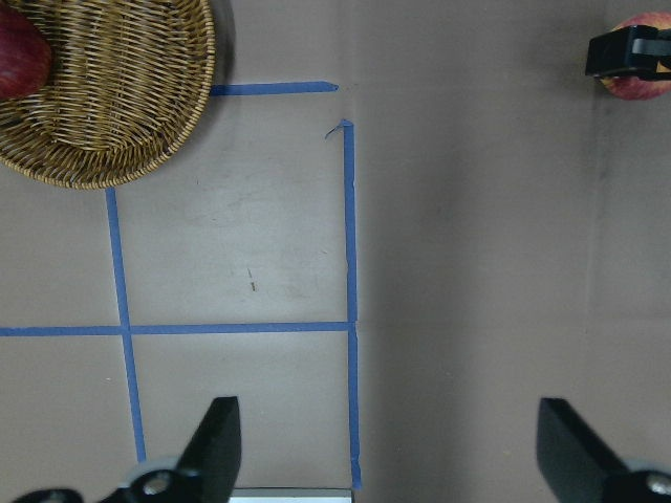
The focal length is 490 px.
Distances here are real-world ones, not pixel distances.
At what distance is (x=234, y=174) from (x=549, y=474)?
40.6 cm

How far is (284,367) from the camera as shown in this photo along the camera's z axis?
1.691 ft

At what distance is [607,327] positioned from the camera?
0.50 meters

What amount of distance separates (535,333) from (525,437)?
120mm

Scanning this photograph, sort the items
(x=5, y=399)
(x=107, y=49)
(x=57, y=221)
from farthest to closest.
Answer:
(x=5, y=399), (x=57, y=221), (x=107, y=49)

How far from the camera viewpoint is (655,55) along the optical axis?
0.33 metres

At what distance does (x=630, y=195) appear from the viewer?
1.541 feet

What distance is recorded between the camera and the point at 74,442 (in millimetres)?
542

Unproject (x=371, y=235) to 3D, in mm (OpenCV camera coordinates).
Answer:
(26, -16, 483)

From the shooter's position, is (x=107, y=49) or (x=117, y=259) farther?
(x=117, y=259)

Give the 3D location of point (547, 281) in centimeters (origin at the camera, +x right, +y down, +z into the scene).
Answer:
(20.3, 3.0, 49.0)

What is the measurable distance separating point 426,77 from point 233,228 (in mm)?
234

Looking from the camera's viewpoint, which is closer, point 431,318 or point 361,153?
point 361,153

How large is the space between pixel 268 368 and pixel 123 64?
328mm

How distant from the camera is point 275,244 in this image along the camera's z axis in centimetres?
48.8

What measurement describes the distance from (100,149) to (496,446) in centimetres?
50.9

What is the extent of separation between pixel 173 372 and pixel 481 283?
335 mm

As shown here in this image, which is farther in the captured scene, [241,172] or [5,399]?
[5,399]

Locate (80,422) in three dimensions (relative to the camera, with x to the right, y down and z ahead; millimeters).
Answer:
(-292, 189, 537)

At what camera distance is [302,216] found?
1.579ft

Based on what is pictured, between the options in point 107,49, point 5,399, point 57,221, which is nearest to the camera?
point 107,49

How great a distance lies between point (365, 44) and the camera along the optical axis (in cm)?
44.6

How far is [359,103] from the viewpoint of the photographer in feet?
1.50
